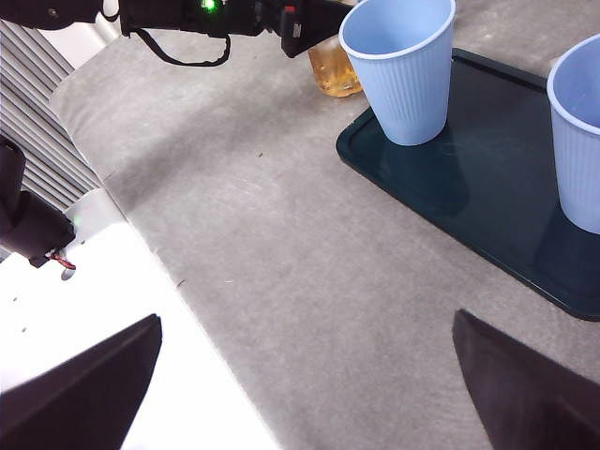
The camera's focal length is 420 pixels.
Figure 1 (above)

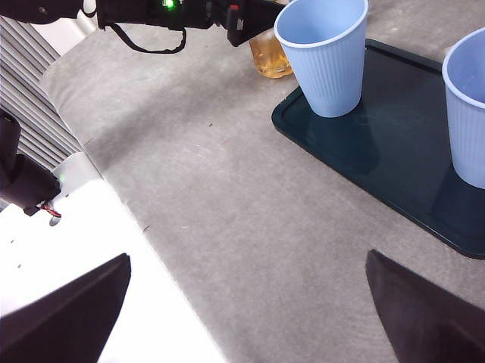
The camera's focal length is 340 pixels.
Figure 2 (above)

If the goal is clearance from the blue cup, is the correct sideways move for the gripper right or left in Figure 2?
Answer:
left
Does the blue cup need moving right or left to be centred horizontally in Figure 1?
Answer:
left
